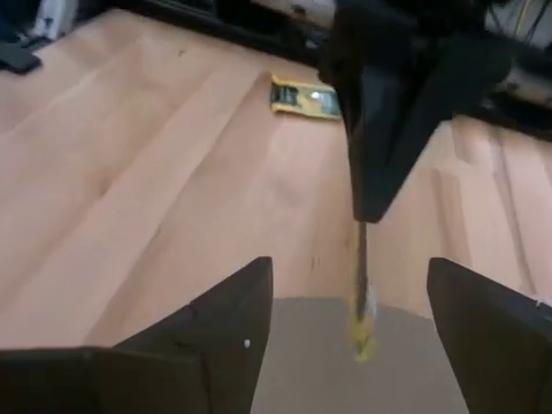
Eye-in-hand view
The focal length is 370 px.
how far in front of the tool tip is the yellow-green packet, along the approach
A: 0.533 meters
B: 0.322 meters
B
left/right distance from the fingertips to the yellow-green packet
A: left: 0.032 meters
B: right: 0.032 meters
A
